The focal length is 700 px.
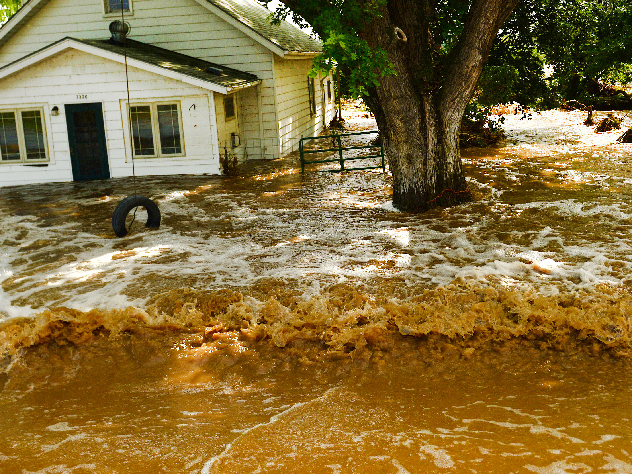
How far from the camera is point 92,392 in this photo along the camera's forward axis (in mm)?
7537

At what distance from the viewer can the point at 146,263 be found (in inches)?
435

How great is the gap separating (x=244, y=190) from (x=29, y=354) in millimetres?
8469

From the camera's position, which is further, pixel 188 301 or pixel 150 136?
pixel 150 136

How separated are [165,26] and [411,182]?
1023cm

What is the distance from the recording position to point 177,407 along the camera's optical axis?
700cm

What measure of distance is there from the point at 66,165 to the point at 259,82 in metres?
5.61

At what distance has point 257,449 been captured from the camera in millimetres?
6064

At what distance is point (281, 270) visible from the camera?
1036 centimetres

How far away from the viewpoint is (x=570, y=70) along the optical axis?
20316mm

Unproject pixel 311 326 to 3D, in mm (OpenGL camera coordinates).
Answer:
(-48, -1065, -8444)

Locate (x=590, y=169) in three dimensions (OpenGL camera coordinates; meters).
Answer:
(6.86, 1.70, -17.11)

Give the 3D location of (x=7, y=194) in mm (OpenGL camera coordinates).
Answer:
(-7396, 1030, -17523)

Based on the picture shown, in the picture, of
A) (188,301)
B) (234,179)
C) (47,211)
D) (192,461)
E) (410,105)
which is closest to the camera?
(192,461)

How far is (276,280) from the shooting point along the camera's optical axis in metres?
9.91

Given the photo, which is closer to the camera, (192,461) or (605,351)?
(192,461)

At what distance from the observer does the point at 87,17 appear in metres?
19.9

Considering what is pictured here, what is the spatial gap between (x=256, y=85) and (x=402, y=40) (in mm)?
8193

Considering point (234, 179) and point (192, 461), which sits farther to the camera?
point (234, 179)

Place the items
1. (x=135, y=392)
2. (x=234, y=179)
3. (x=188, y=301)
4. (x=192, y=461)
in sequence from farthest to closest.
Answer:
(x=234, y=179), (x=188, y=301), (x=135, y=392), (x=192, y=461)

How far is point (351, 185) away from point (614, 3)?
2081cm

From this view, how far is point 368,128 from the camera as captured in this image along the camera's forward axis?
28908 millimetres

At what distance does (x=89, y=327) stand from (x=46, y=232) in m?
5.25
